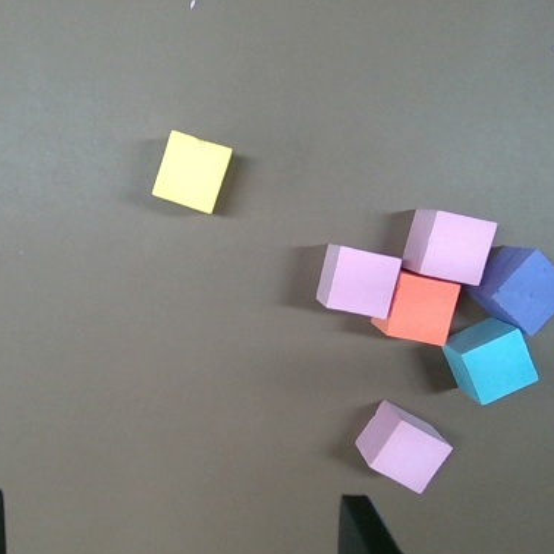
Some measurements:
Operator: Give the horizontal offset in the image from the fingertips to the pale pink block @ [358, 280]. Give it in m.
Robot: Right by 0.152 meters
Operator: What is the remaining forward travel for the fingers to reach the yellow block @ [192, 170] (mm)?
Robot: 381 millimeters
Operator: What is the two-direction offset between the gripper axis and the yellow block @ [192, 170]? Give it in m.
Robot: Left by 0.005 meters; up by 0.159 meters
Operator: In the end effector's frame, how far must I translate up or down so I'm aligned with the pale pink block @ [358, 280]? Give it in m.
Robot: Up by 0.057 meters
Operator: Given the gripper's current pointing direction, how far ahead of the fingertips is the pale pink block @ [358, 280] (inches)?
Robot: 15.0 inches
